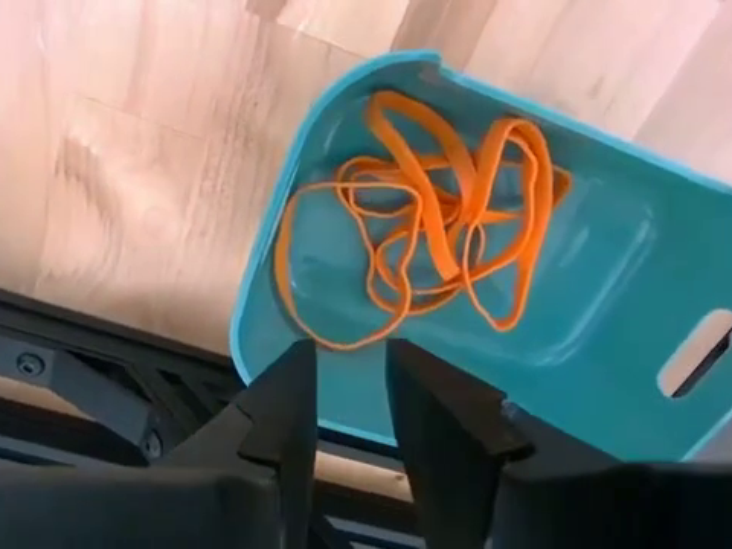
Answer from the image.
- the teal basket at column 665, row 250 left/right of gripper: right
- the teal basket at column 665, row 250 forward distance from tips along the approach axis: 3.0 inches
